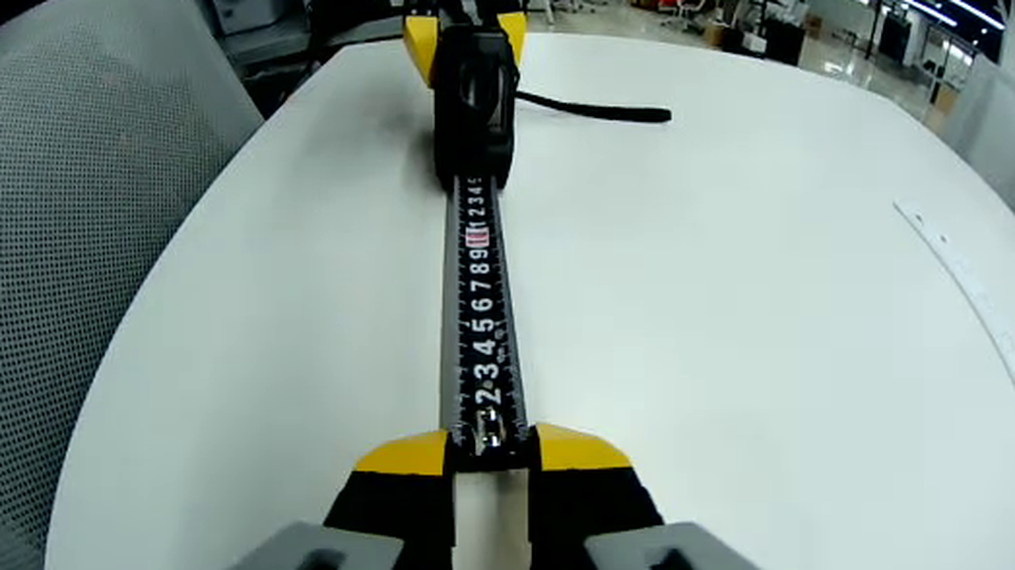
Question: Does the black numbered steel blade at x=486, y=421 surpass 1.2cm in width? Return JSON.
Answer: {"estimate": true}

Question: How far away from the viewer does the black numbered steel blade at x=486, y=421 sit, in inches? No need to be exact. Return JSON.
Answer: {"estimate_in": 5}

